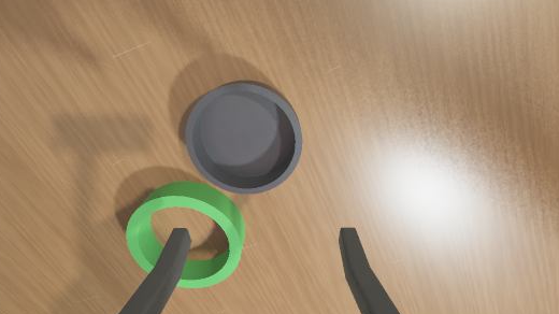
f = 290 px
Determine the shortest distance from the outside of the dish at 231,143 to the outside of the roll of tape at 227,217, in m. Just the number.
0.017

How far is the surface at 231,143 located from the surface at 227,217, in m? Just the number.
0.058

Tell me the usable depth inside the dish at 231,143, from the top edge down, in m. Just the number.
0.018

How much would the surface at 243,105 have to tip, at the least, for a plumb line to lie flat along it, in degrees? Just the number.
90

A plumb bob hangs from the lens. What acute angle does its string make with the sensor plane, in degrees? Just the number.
67

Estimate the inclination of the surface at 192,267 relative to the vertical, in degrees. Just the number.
0

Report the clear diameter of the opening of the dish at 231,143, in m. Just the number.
0.071

